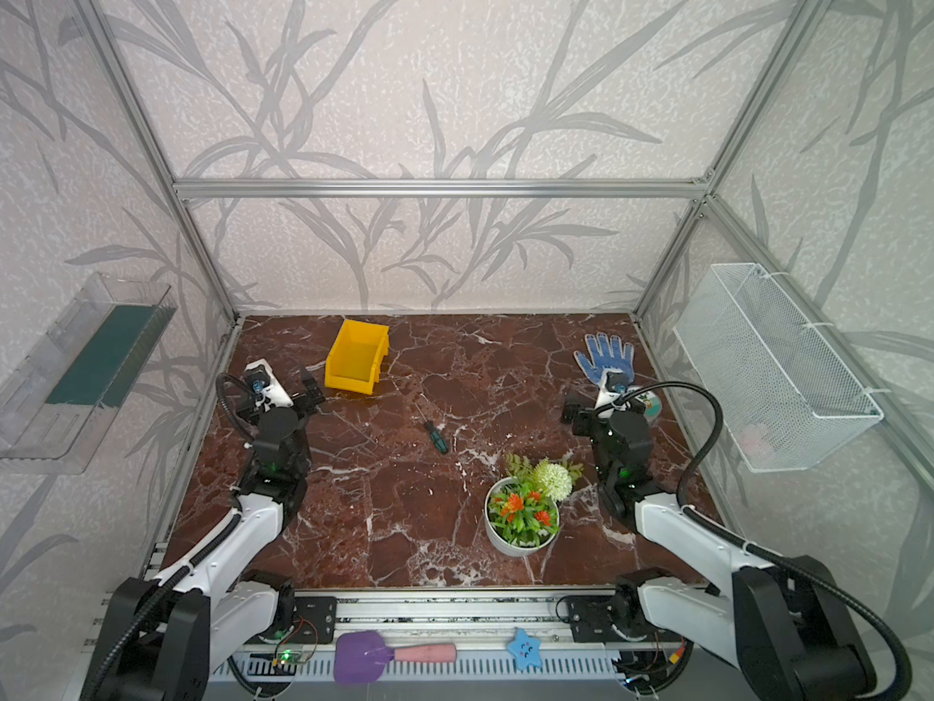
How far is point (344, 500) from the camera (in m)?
0.894
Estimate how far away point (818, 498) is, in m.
0.730
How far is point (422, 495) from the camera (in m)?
0.904
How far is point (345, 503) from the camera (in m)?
0.890
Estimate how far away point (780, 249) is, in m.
0.813
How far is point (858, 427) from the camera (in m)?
0.624
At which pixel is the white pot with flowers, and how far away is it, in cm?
(521, 509), 68.9 cm
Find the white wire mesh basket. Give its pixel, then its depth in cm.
(780, 409), 78.4 cm
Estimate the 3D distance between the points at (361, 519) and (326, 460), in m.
0.158
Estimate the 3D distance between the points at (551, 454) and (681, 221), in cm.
65.2
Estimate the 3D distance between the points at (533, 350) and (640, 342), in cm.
30.4
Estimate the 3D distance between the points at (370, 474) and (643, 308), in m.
0.907
